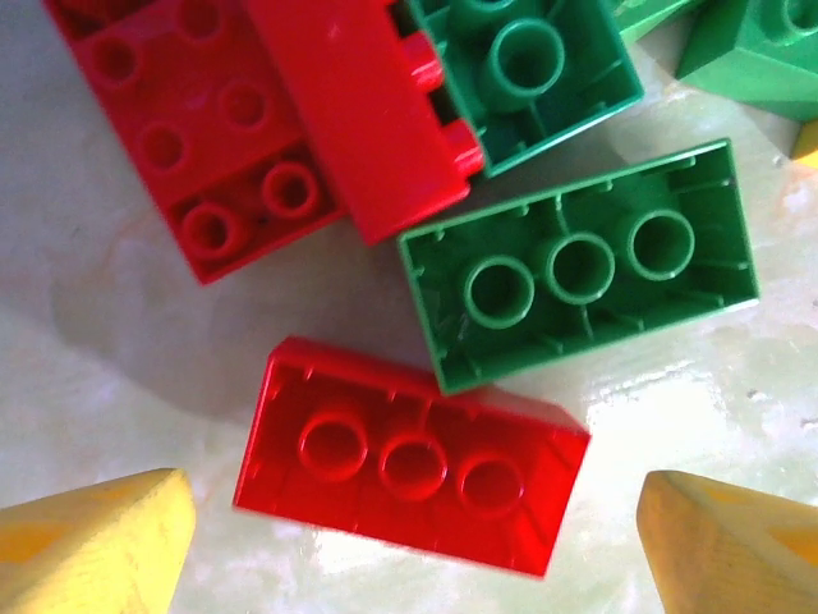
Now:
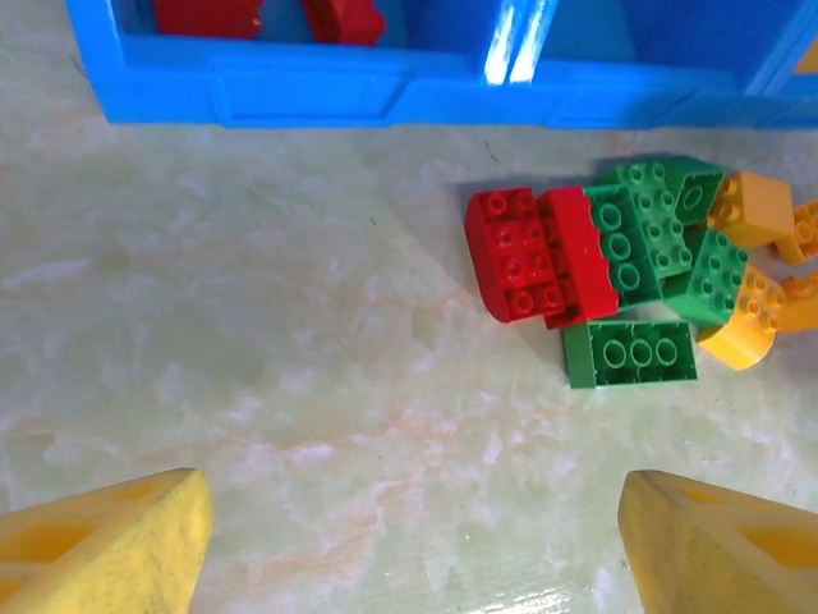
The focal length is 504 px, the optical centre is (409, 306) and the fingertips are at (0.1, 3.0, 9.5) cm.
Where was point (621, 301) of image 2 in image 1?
[504, 146]
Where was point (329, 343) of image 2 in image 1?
out of view
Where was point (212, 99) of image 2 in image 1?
out of view
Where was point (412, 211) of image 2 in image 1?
out of view
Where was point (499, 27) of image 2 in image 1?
out of view
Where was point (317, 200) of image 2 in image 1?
out of view
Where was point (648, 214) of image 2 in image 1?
out of view
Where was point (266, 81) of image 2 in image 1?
out of view
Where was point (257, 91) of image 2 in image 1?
out of view
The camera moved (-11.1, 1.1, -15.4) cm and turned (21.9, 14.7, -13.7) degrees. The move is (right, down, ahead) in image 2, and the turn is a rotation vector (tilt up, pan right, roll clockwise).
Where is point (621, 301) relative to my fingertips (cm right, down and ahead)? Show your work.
Match in image 1: (504, 146)
Lens distortion: small
Without the rotation = (504, 146) rotated by (-21.9, -14.7, 13.7) degrees = (383, 354)
Parallax in x = 383 - 621 = -238 px
Pixels from centre = 383 - 409 = -26 px
Depth = (focal length * move right - pixels from centre * move ahead) / parallax = (504 * (-11.1) - (-26) * (-15.4)) / (-238) = (-5594.4 - 400.4) / (-238) = -5994.8 / (-238) = 25.2 cm
Right of the camera = (x - centre x) * depth / focal length = (621 - 409) * 25.2 / 504 = 10.6 cm
Down from the camera = (y - centre y) * depth / focal length = (301 - 306) * 25.2 / 504 = -0.2 cm
Offset = (right, down, depth) - fingertips = (10.6, -0.2, 25.2) - (0.1, 3.0, 9.5) = (10.5, -3.2, 15.7) cm
Between the fingers? no
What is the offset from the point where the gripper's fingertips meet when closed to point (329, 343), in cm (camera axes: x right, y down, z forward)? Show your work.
Match in image 1: out of view, so can't triangulate
Depth by eye: about 22.0 cm
Right of the camera = (x - centre x) * depth / focal length = (329 - 409) * 22.0 / 504 = -3.5 cm
Down from the camera = (y - centre y) * depth / focal length = (343 - 306) * 22.0 / 504 = 1.6 cm
Offset = (right, down, depth) - fingertips = (-3.5, 1.6, 22.0) - (0.1, 3.0, 9.5) = (-3.6, -1.4, 12.5) cm
Between the fingers? no
